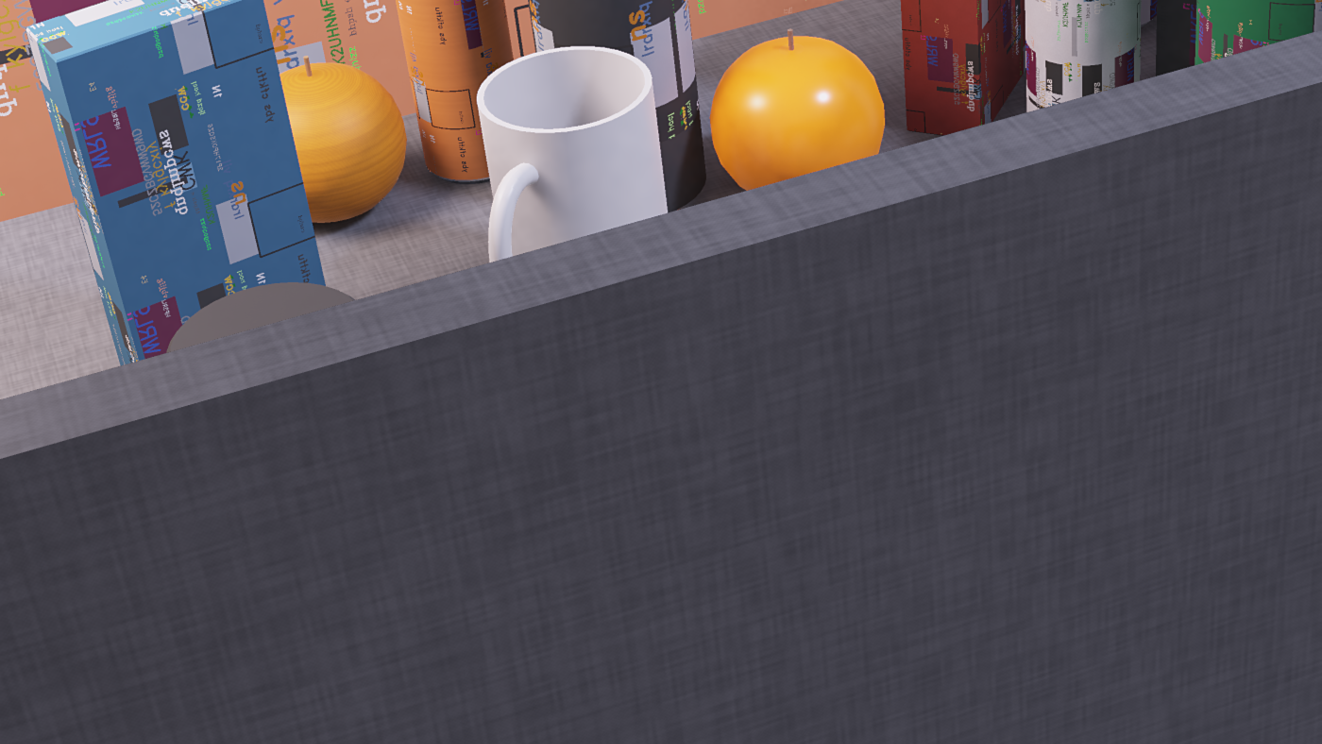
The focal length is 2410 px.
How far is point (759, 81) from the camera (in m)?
1.134
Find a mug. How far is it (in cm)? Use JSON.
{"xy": [569, 162], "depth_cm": 104.3}
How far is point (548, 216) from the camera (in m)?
1.061
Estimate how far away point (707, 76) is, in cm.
129.4
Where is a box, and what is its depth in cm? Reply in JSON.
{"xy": [175, 158], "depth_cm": 102.0}
